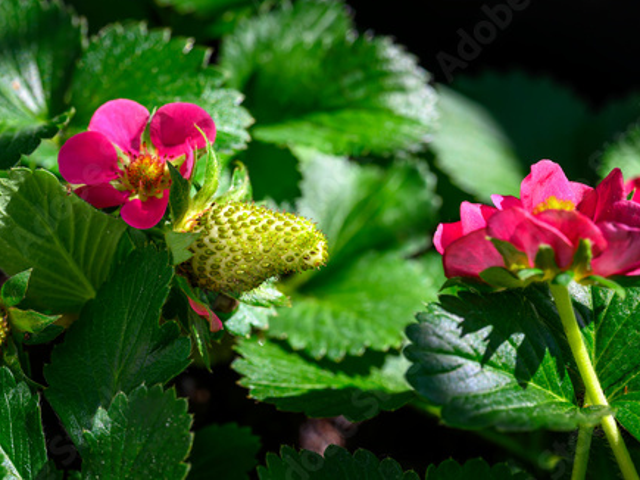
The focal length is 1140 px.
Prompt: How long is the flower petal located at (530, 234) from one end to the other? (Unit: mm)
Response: 18

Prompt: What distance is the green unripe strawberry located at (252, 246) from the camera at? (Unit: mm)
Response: 245

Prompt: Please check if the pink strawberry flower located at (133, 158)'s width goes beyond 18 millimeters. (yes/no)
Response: yes

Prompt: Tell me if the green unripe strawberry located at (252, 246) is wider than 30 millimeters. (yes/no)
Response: no

